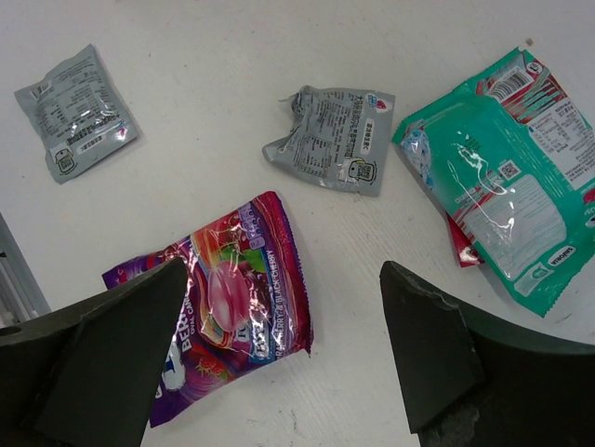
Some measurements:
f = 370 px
**Question:** depth of the spot at x=347, y=145
Reply in plain English.
**Answer:** Around 310 millimetres.

**Question:** In three-dimensional space, how far apart are the spot at x=476, y=266 and the spot at x=229, y=212? Reply in plain English.
**Answer:** About 211 millimetres apart.

**Question:** Find the distance between the spot at x=474, y=91 and the spot at x=347, y=145. Reply in plain English.
**Answer:** I'd say 109 millimetres.

**Question:** I want to know how far the spot at x=476, y=266 is from the camera. Reply in plain English.
**Answer:** Maybe 294 millimetres.

**Question:** Could you estimate how far the spot at x=229, y=212 is from the camera? Reply in plain English.
**Answer:** It's 319 millimetres away.

**Question:** distance the spot at x=299, y=137 and the spot at x=432, y=142
Reply in plain English.
**Answer:** Looks like 104 millimetres.

